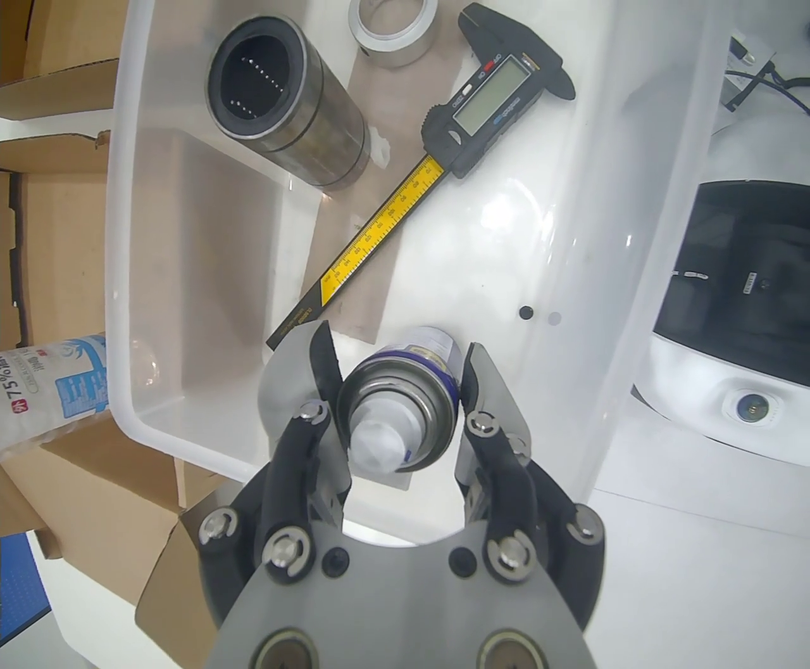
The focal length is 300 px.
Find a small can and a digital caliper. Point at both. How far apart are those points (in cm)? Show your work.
Small can: pixel (397, 403), depth: about 10.1 cm
Digital caliper: pixel (519, 66), depth: about 14.2 cm
Difference in the image plane: about 17.0 cm
Depth difference = 14.2 - 10.1 = 4.1 cm
Total distance = sqrt(difference in the image plane^2 + depth difference^2) = sqrt(17.0^2 + 4.1^2) = 17.5 cm
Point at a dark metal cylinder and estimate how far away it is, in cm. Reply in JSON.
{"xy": [274, 96], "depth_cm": 12.1}
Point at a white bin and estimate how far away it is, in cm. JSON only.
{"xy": [569, 222], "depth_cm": 16.2}
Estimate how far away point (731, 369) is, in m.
0.466
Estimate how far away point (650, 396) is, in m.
0.579
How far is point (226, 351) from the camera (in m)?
0.184
